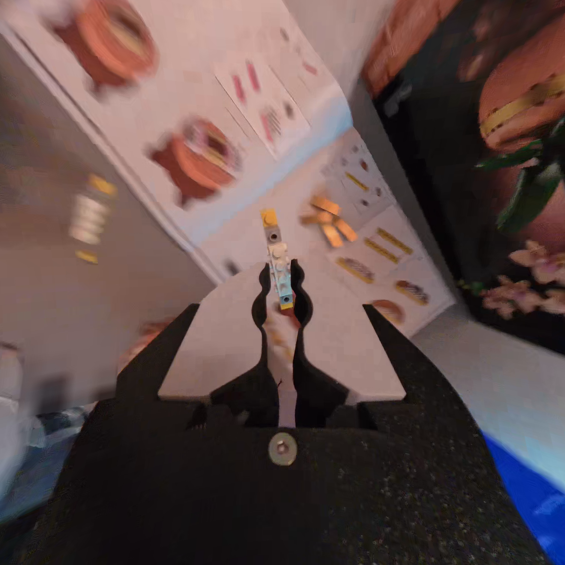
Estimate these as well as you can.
* **the spot at pixel [479, 166] depth (from camera) (inches):** 5.9
* **the spot at pixel [266, 489]/the spot at pixel [333, 58] closer to camera:** spot at pixel [266, 489]
* **more distant of the spot at pixel [564, 163] / the spot at pixel [202, 348]:** spot at pixel [564, 163]
* **the spot at pixel [485, 130] distance from viewpoint (inches):** 5.3
* **distance camera to the spot at pixel [468, 231] (inches):** 7.4
